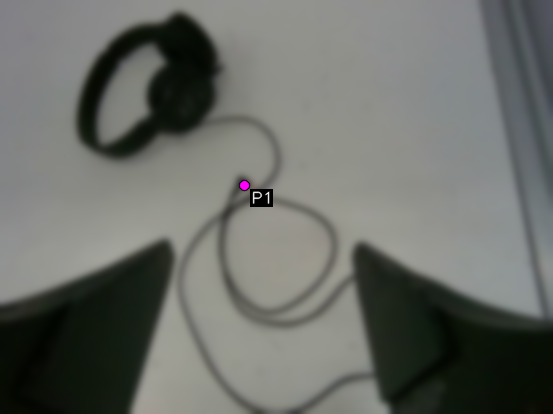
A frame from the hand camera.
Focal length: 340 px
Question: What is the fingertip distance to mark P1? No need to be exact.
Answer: 8 inches

